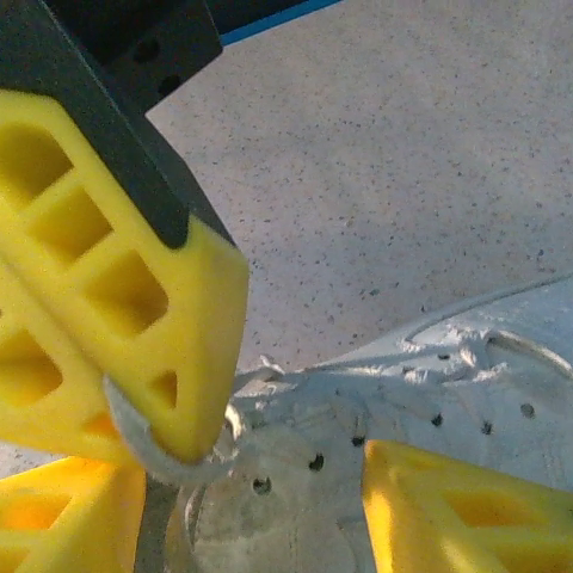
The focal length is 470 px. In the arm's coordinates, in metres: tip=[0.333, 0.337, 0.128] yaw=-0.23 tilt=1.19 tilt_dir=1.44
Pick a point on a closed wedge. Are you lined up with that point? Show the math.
Closed wedge: pixel (174, 420)
Where the gripper would land if lowered straight down: (252, 464)
Error right in the picture ≈ -0.005 m
Error up in the picture ≈ -0.003 m
Picture right, in the arm's axes = (cos(yaw), sin(yaw)) = (cos(-0.23), sin(-0.23)) = (0.974, -0.228)
Picture up, in the arm's axes = (-sin(yaw), cos(yaw)) = (0.228, 0.974)
Move = error right × picture right + error up × picture up = -0.005 × (0.974, -0.228) + (-0.003) × (0.228, 0.974) = (-0.006, -0.002) m
Goal = tip + move = (0.333, 0.337) + (-0.006, -0.002) = (0.327, 0.335) m
Distance to move = √((-0.006)² + (-0.002)²) = 0.006 m
Lined up (within 0.02 m)? 0.006 < 0.02, so yes
